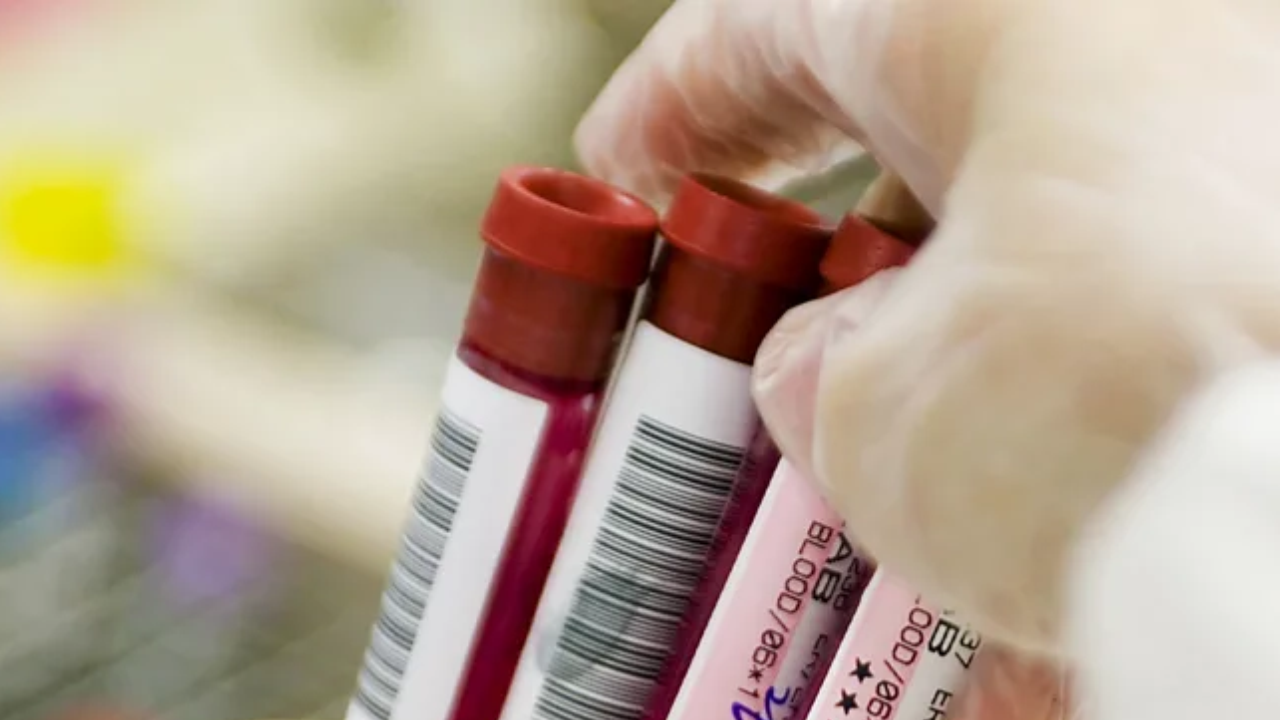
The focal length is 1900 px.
The red screw cap at pixel (571, 228) is at a depth of 6.8 inches.
